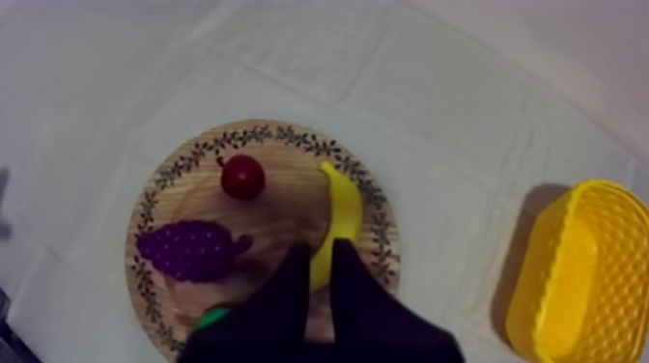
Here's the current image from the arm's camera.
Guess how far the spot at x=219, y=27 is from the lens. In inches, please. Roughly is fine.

It's about 18in away.

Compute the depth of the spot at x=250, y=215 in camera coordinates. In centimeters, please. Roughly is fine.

The depth is 40cm.

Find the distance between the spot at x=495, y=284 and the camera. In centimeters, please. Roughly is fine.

Approximately 40cm.

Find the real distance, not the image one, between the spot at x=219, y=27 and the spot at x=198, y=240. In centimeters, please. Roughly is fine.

~29cm

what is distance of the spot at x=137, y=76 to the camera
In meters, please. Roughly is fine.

Around 0.43m.

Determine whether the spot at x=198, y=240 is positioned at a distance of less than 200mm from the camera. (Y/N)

N

